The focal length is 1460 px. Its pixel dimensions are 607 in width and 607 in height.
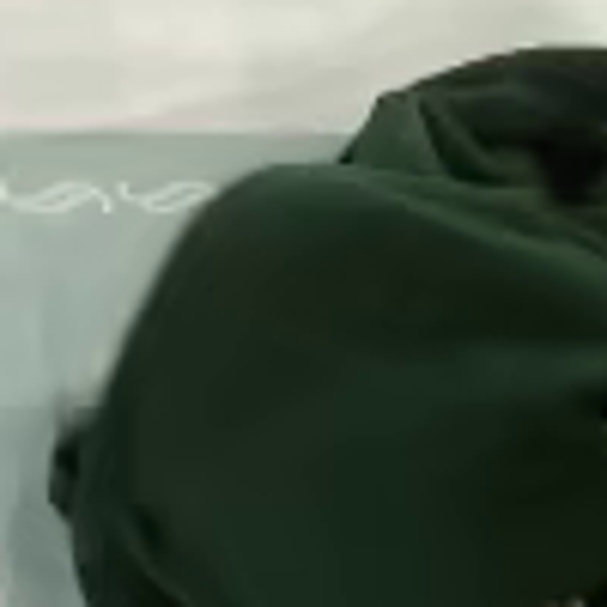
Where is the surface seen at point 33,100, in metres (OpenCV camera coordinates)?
(-0.072, -0.054, 0.391)

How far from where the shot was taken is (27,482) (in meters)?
0.37

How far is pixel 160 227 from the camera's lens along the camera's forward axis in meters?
0.40

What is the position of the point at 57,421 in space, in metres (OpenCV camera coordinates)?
(-0.063, 0.030, 0.374)

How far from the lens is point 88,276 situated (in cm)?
38.8

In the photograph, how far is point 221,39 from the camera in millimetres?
425

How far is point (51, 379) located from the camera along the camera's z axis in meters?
0.38

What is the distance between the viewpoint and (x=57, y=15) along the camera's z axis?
40.0 cm

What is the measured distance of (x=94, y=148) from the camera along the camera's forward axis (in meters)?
0.40

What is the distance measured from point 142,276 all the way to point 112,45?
0.213ft

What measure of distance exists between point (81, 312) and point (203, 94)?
76 mm

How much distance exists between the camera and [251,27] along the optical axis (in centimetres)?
43.1

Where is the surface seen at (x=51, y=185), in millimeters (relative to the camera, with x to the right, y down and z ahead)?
(-67, -31, 388)

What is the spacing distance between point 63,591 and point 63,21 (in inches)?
6.05

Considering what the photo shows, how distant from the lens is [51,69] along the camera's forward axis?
39.6 centimetres
